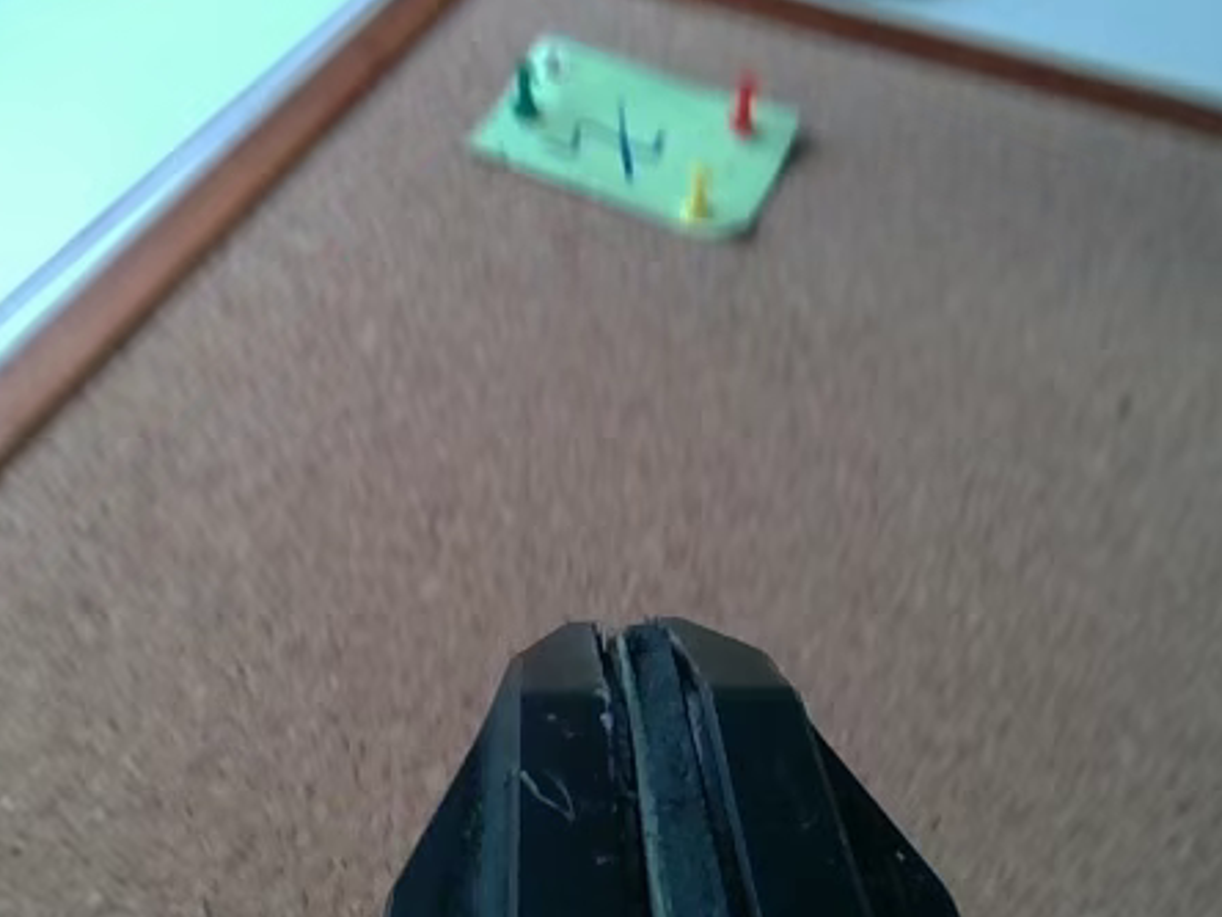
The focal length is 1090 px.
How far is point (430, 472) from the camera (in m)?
0.216
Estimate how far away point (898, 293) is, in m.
0.249
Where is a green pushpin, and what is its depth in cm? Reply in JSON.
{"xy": [521, 72], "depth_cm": 28.9}
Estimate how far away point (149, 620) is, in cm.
19.4
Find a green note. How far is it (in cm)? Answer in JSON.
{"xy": [590, 122], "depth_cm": 28.2}
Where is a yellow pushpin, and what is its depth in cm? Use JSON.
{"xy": [700, 172], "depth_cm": 27.1}
